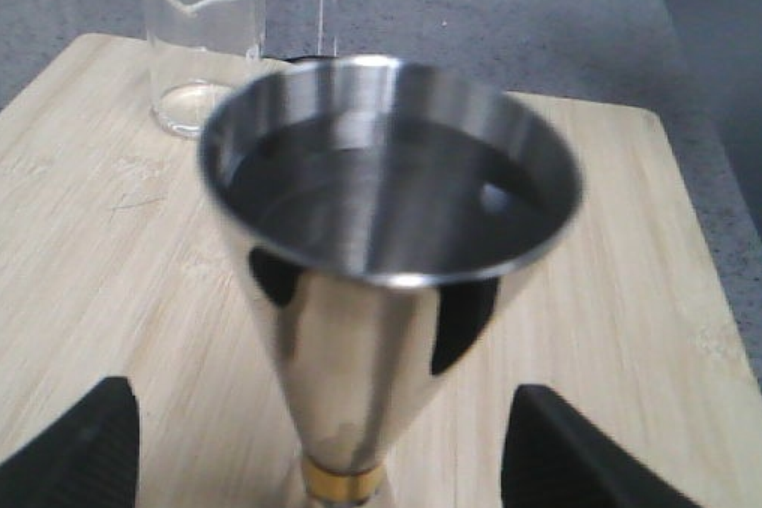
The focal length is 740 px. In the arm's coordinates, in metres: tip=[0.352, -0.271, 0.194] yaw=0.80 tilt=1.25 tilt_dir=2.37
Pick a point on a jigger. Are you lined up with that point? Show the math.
Jigger: pixel (389, 192)
Going straight down, the gripper lands at: (323, 465)
Gap right in the image ≈ 0.008 m
Gap up in the image ≈ 0.020 m
Image right, in the arm's axes = (cos(yaw), sin(yaw)) = (cos(0.80), sin(0.80)) = (0.697, 0.717)
Image up, in the arm's axes = (-sin(yaw), cos(yaw)) = (-0.717, 0.697)
Move = gap right × image right + gap up × image up = 0.008 × (0.697, 0.717) + 0.020 × (-0.717, 0.697) = (-0.009, 0.020) m
New position = tip + move = (0.352, -0.271) + (-0.009, 0.020) = (0.343, -0.251) m
Distance to move = √((-0.009)² + 0.020²) = 0.022 m
Lined up (within 0.02 m)? 0.022 ≥ 0.02, so no
